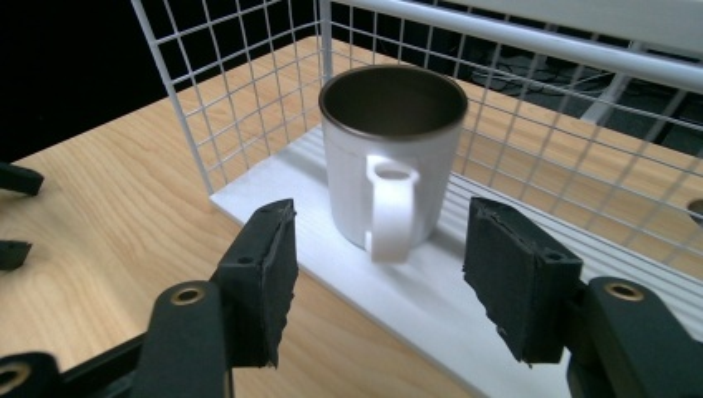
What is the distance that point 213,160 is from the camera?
14.13 inches

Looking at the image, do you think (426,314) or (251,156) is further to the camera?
(251,156)

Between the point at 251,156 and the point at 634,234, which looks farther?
the point at 251,156

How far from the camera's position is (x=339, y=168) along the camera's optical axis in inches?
8.49

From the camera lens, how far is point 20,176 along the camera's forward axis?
1.023 ft

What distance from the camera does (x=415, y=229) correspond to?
0.243 metres

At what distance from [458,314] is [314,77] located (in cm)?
36.4

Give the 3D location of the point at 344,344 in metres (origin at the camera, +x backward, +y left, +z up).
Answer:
(-0.227, 0.004, -0.092)

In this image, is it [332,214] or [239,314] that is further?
[332,214]

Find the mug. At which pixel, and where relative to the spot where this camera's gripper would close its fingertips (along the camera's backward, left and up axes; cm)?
(392,163), offset (-7.5, -1.3, 2.5)

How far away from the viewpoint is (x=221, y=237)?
0.288 m

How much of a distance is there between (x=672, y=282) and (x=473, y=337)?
0.481 ft

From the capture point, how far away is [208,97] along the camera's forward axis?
17.53 inches

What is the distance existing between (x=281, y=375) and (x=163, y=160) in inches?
9.90

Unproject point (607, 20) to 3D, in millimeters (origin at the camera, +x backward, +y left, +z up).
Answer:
(-168, -121, 84)

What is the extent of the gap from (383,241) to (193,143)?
171 mm

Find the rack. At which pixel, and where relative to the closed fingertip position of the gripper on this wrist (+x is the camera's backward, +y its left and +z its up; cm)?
(431,305), offset (-11.6, -4.3, -6.2)

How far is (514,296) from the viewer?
7.8 cm

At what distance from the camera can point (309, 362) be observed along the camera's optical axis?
21.9cm
